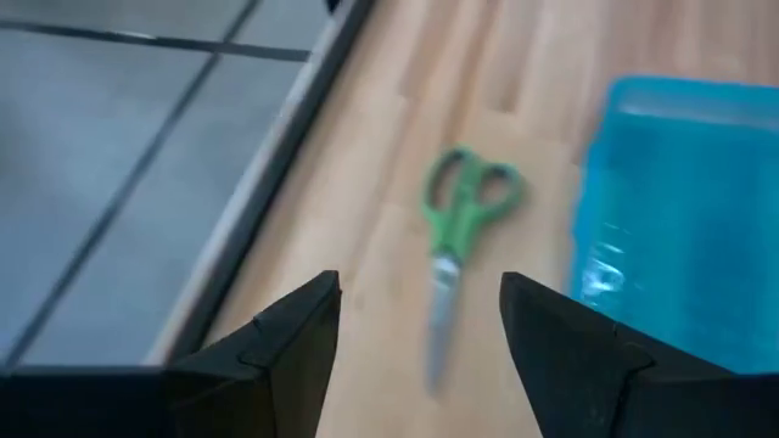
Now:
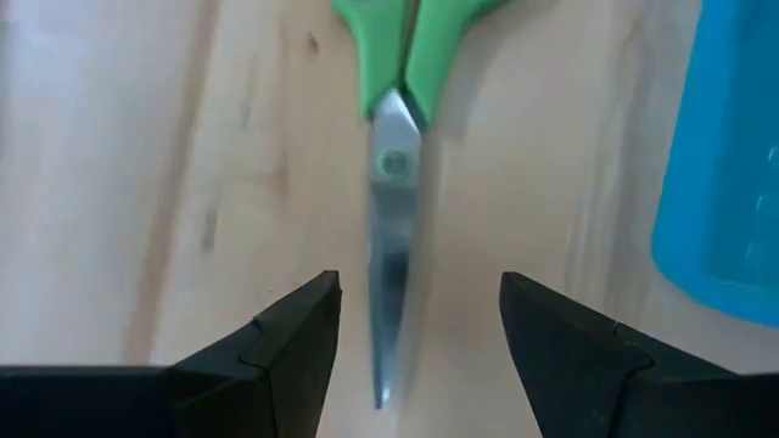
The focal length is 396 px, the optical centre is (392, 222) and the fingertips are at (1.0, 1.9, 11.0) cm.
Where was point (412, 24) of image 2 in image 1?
[456, 222]
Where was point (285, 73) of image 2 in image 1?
[402, 240]
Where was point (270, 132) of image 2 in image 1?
[392, 263]
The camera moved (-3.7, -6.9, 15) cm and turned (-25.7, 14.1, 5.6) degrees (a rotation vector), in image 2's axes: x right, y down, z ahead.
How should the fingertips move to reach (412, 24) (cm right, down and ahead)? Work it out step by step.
Match in image 1: (456, 222)
Lens distortion: small
With the camera's turn undone = (456, 222) rotated by (25.7, -14.1, -5.6) degrees = (348, 30)
Shift in x = 348 - 412 = -64 px
Pixels from centre = 348 - 392 = -44 px
Depth = (focal length * move right - pixels from centre * move ahead) / shift = (396 * (-3.7) - (-44) * 15) / (-64) = (-1465.2 - (-660)) / (-64) = -805.2 / (-64) = 12.6 cm
Right of the camera = (x - centre x) * depth / focal length = (412 - 392) * 12.6 / 396 = 0.6 cm
Down from the camera = (y - centre y) * depth / focal length = (24 - 222) * 12.6 / 396 = -6.3 cm
From the fingertips = (right, down, depth) - fingertips = (0.6, -6.3, 12.6) - (1.0, 1.9, 11.0) = (-0.4, -8.2, 1.6) cm
Is that point where the fingertips would close? no
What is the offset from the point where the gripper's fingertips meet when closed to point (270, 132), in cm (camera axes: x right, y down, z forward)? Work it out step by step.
Match in image 1: (392, 263)
Lens distortion: small
With the camera's turn undone = (392, 263) rotated by (25.7, -14.1, -5.6) degrees = (283, 82)
Shift in y = 82 - 132 = -50 px
Pixels from centre = 82 - 222 = -140 px
Depth = (focal length * move down - pixels from centre * move ahead) / shift = (396 * (-6.9) - (-140) * 15) / (-50) = (-2732.4 - (-2100)) / (-50) = -632.4 / (-50) = 12.6 cm
Right of the camera = (x - centre x) * depth / focal length = (270 - 392) * 12.6 / 396 = -3.9 cm
Down from the camera = (y - centre y) * depth / focal length = (132 - 222) * 12.6 / 396 = -2.9 cm
From the fingertips = (right, down, depth) - fingertips = (-3.9, -2.9, 12.6) - (1.0, 1.9, 11.0) = (-4.9, -4.8, 1.6) cm
Is that point where the fingertips would close? no
